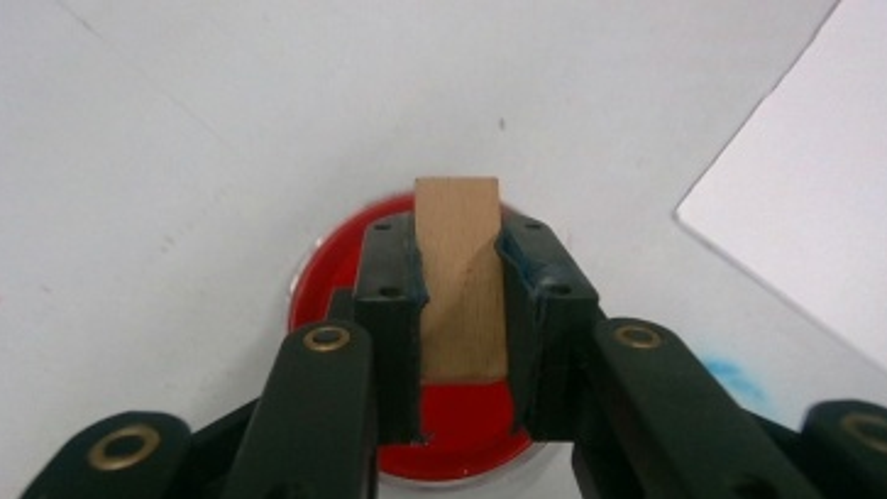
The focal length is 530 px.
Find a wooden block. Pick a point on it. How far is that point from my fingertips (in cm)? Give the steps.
Where the fingertips would meet: at (448, 270), depth ≈ 10.8 cm
Wooden block: at (460, 275), depth ≈ 10.2 cm
Forward = object depth - fingertip depth = 10.2 - 10.8 = -0.6 cm
Right of the fingertips ≈ 0.2 cm
Down from the fingertips ≈ 0.1 cm
Distance = sqrt(forward^2 + right^2 + down^2) = sqrt((-0.6)^2 + 0.2^2 + 0.1^2) = 0.6 cm
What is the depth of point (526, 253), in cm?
9.3
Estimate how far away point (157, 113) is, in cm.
17.2
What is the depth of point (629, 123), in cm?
16.5
